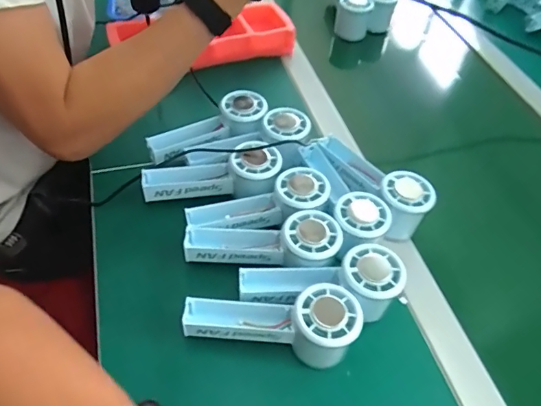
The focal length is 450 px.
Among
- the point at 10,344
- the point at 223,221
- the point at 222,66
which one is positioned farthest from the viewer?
the point at 222,66

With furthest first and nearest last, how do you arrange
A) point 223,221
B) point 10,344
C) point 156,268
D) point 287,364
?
point 156,268 > point 223,221 > point 287,364 > point 10,344

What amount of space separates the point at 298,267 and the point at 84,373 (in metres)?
0.216

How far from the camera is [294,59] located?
0.737m

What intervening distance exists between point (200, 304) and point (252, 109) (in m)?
0.256

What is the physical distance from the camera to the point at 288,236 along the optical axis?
438 mm

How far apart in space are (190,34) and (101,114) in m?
0.129

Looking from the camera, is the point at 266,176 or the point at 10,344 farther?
the point at 266,176

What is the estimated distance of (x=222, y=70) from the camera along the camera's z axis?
2.304 feet

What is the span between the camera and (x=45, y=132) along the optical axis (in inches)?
18.10

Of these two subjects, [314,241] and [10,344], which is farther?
[314,241]

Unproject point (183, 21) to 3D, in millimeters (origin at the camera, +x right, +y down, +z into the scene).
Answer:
(-86, -180, 450)

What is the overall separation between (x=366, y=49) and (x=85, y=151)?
0.551m

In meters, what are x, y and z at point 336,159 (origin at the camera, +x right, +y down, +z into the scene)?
(0.079, -0.052, 0.540)

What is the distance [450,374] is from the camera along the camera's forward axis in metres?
0.423

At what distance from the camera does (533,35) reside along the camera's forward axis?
0.859 meters

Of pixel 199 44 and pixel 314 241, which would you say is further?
pixel 199 44

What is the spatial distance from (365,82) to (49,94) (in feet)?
2.055

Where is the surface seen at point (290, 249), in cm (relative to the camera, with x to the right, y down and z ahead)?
(1.9, 4.5, 43.6)

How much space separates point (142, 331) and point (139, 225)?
0.123 metres

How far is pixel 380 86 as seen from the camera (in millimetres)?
902

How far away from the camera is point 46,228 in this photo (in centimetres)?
67.8

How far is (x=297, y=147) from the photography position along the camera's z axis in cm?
53.5
